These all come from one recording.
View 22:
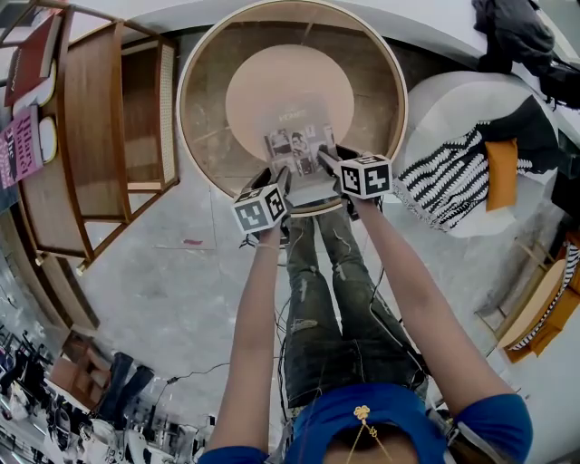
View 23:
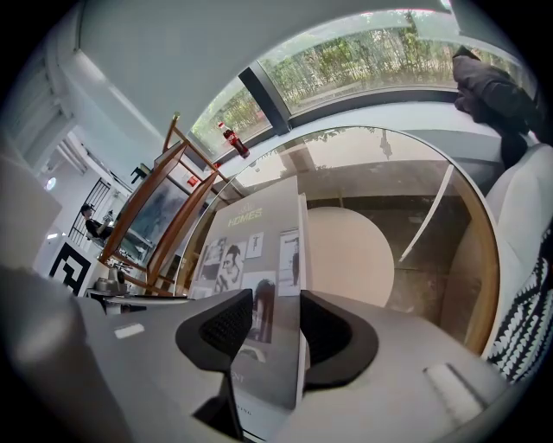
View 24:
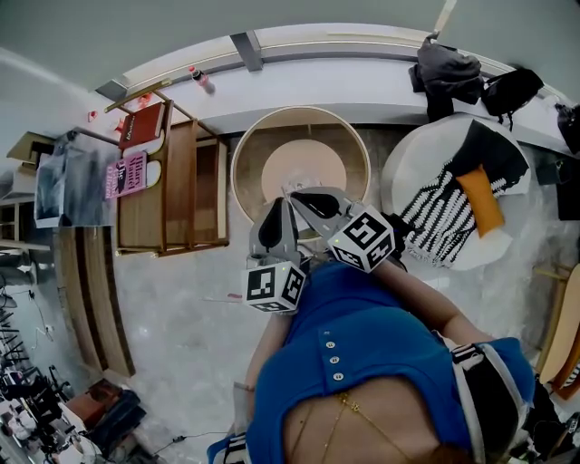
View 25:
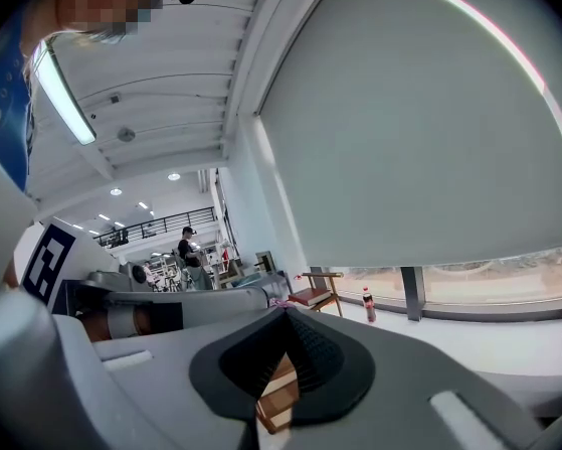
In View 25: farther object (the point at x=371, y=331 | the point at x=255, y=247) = the point at x=255, y=247
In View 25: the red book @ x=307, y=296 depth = 808 mm
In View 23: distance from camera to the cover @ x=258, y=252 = 129 mm
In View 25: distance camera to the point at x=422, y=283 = 613 mm
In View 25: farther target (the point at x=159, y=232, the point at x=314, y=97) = the point at x=159, y=232
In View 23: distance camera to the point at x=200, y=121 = 757 mm
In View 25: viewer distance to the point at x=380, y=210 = 682 mm
